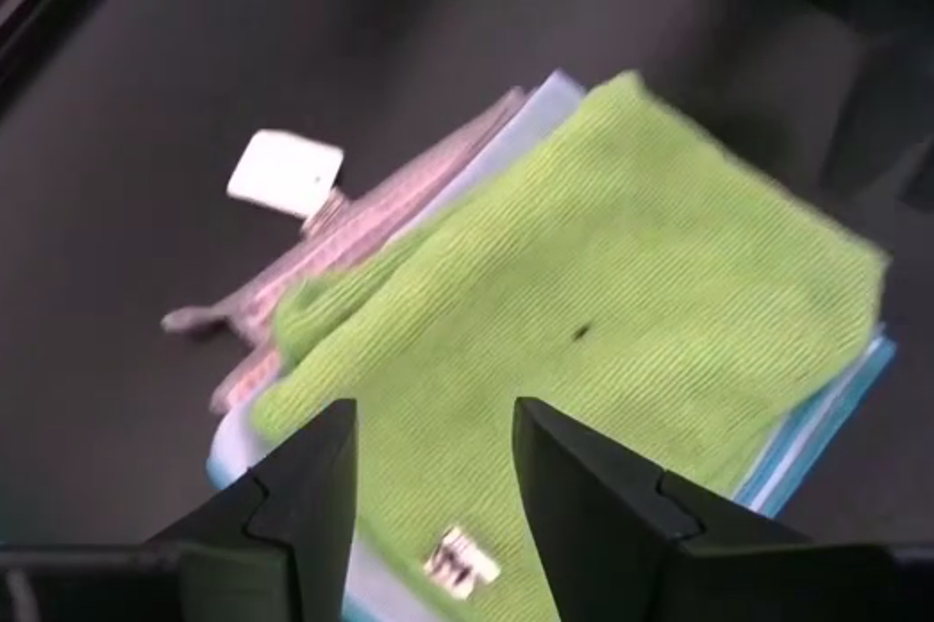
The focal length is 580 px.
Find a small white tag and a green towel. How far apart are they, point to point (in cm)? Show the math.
Small white tag: pixel (461, 569), depth ≈ 19.1 cm
Green towel: pixel (633, 288), depth ≈ 21.8 cm
Offset across the image ≈ 11.7 cm
Depth offset = 21.8 − 19.1 = 2.7 cm
Straight-line distance = √(offset across the image² + depth offset²) = √(11.7² + 2.7²) = 12.0 cm
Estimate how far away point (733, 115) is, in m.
0.294
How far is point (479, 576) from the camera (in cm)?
19.1
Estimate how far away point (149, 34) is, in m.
0.310
